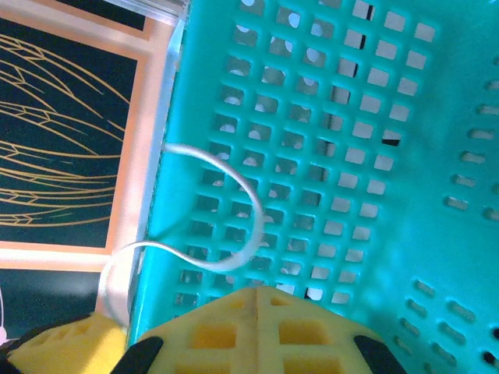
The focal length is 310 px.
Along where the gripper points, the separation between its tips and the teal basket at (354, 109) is 63 millimetres.
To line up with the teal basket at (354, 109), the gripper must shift right.
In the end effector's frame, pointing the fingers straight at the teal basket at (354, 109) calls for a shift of 42 millimetres to the right and 45 millimetres up.
